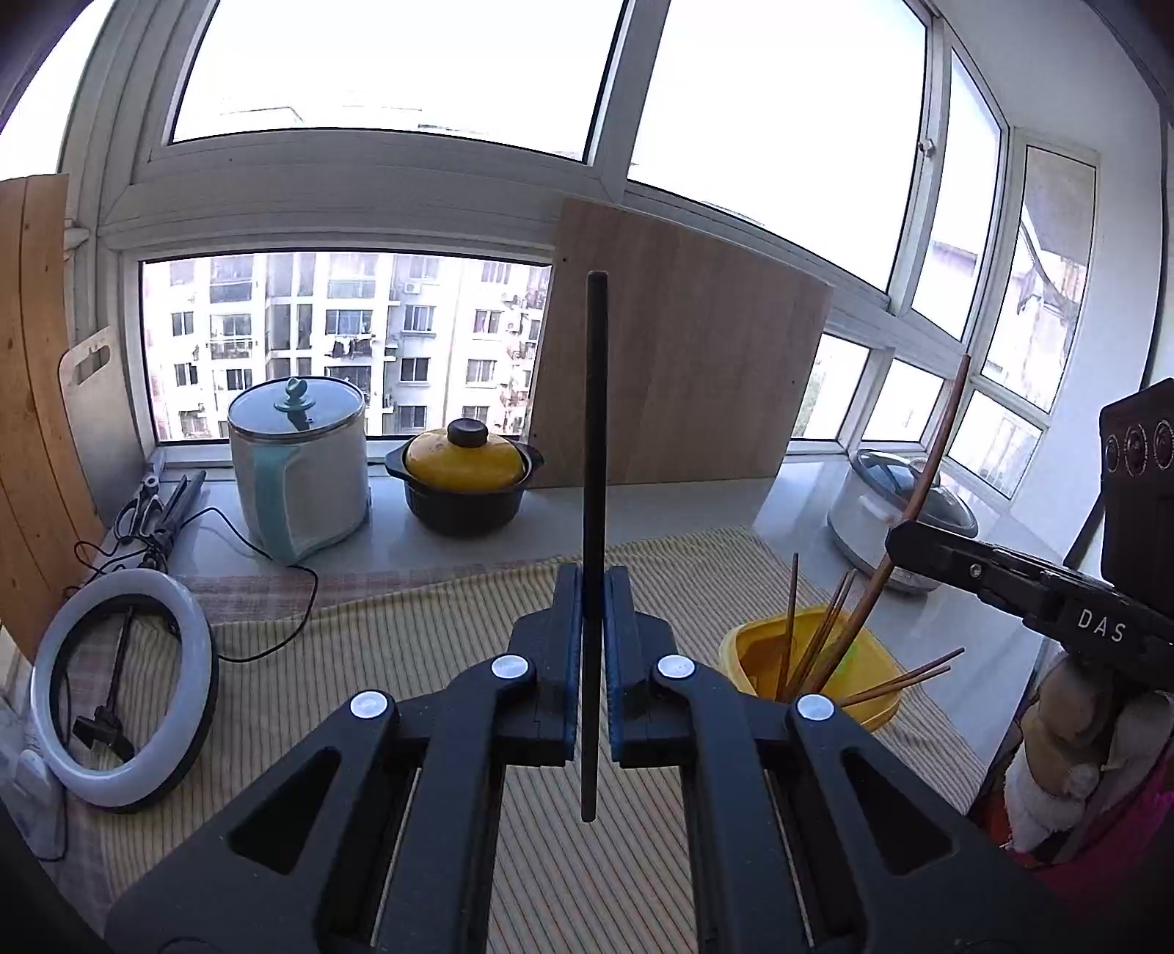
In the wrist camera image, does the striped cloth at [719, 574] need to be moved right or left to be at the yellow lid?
left
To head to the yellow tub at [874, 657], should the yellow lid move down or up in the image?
down
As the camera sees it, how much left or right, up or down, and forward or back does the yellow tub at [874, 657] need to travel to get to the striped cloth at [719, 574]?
5.8cm left, 1.1cm up and 27.7cm forward
